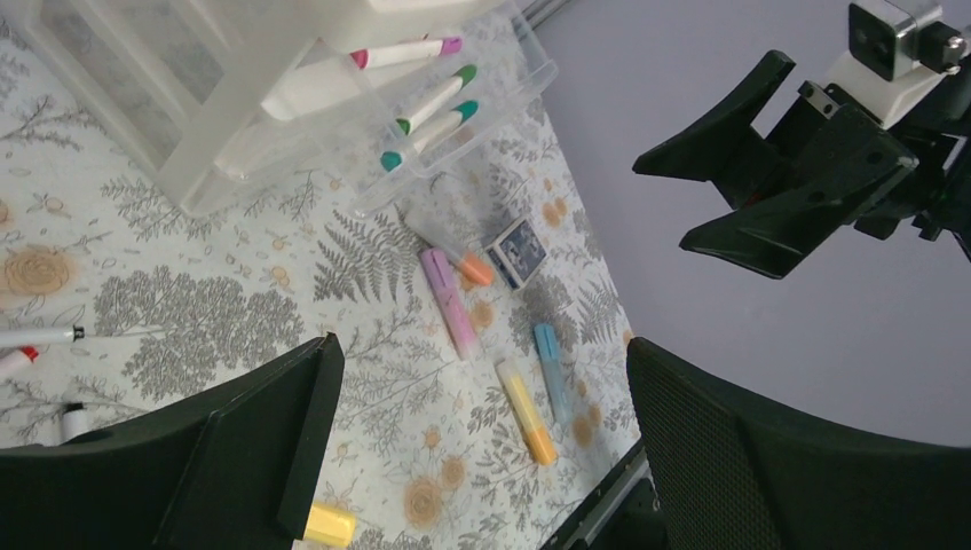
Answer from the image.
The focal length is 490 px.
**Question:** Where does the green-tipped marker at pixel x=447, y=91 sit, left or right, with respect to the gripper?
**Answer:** left

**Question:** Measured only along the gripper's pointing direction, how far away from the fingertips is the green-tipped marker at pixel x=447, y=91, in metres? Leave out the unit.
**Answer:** 0.259

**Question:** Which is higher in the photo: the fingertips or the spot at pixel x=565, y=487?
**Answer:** the fingertips

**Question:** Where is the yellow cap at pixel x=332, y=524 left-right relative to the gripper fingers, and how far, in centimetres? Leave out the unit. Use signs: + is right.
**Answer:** -10.4

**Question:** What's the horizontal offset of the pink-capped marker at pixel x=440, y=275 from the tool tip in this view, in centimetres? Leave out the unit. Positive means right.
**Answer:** -4.6

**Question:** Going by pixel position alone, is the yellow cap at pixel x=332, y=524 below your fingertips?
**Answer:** yes

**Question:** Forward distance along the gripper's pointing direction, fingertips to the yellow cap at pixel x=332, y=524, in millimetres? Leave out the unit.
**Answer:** 6

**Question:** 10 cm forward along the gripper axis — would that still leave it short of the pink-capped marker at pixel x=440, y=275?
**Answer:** yes

